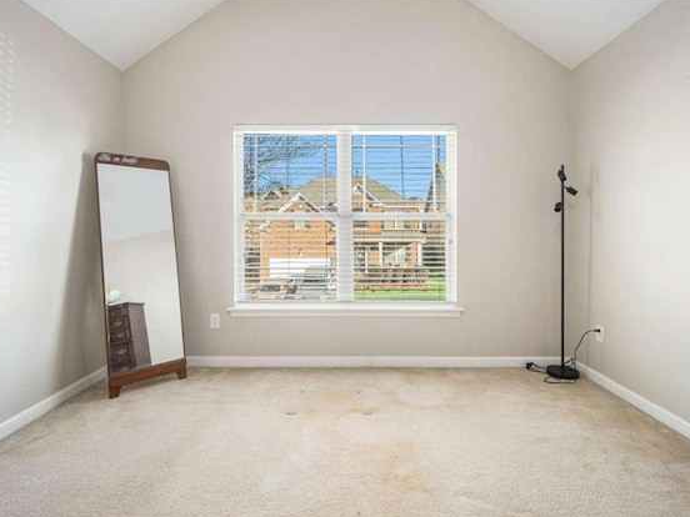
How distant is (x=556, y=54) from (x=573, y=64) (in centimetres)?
15

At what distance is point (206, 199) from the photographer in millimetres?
3117

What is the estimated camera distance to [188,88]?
121 inches

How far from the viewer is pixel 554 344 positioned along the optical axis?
3.15 meters

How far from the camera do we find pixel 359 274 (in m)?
3.24

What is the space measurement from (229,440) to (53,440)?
892mm

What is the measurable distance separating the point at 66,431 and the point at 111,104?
2261 millimetres

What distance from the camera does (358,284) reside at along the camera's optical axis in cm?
325

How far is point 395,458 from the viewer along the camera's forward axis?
181cm

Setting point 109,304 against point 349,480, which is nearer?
point 349,480

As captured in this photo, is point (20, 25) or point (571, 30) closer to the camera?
point (20, 25)

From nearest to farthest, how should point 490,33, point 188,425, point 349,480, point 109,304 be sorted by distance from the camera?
point 349,480, point 188,425, point 109,304, point 490,33

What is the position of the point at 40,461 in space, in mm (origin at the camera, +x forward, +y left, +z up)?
(1785, 1378, -919)

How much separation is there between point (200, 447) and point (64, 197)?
1.78m

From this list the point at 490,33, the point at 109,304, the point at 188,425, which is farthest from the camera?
the point at 490,33

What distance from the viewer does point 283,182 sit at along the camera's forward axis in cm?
321

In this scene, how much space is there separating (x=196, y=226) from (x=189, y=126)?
78cm

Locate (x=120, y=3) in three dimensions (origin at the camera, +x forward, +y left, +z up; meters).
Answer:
(2.52, 1.43, 1.63)

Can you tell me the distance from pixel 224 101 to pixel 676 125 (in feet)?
9.57

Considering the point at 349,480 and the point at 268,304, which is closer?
the point at 349,480

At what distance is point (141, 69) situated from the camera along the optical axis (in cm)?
307

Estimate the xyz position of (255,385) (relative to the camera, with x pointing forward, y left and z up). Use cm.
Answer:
(275, 62, -88)

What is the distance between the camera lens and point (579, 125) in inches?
117
